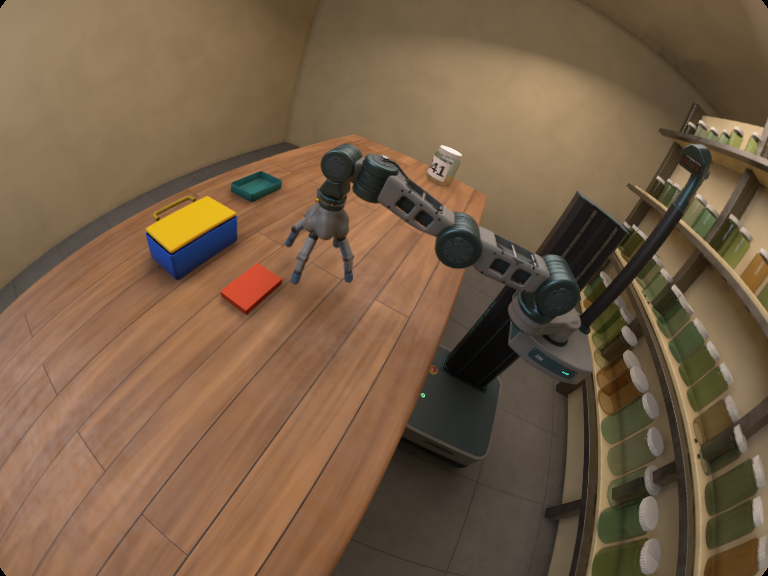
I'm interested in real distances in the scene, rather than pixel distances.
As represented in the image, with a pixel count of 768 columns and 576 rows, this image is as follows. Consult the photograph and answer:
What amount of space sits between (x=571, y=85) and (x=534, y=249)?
1.874 metres

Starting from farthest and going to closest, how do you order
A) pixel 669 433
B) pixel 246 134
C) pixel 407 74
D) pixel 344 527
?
pixel 246 134
pixel 407 74
pixel 669 433
pixel 344 527

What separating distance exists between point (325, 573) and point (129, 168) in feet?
9.349

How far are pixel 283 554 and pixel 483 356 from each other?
3.520 feet

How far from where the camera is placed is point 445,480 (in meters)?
1.150

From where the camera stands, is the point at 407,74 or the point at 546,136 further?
the point at 407,74

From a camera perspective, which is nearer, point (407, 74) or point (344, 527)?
point (344, 527)

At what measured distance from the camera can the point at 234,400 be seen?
440 millimetres

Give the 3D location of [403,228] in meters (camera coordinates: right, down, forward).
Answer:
(0.071, -0.217, 1.027)

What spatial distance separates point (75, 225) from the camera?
4.239 feet

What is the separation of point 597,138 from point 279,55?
11.450 feet

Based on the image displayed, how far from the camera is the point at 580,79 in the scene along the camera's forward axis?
1.753 metres

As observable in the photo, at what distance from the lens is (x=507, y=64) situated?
199.1cm

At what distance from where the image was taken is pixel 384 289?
2.519 ft

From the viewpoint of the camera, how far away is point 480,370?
48.35 inches

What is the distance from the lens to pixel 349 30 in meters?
2.288

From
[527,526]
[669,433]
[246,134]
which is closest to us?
[669,433]

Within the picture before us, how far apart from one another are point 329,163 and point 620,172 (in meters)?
3.108

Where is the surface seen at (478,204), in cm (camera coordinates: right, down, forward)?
(52.5, -46.4, 148.8)

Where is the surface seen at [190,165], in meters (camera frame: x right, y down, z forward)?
(-1.953, -1.236, 2.248)

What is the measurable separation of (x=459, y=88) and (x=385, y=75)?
820mm

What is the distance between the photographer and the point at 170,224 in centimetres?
55.2

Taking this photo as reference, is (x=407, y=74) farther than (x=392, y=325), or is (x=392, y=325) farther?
(x=407, y=74)
